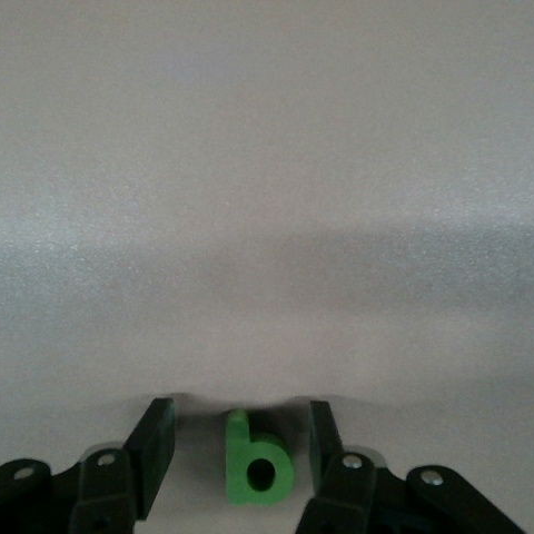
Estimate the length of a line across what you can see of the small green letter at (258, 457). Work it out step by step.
Physical span ≈ 2.2 cm
Edge pixels: (226, 457), (288, 457)
Span in the image = 288 - 226 = 62 px
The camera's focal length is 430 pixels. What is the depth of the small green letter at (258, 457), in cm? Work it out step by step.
Depth = focal length · physical span / span in the image = 430 · 2.2 / 62 = 15.3 cm
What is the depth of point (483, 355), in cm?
15.7
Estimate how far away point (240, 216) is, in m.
0.156
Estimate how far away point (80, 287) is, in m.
0.157
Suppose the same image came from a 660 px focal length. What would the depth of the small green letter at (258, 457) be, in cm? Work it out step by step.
Depth = focal length · physical span / span in the image = 660 · 2.2 / 62 = 23.4 cm
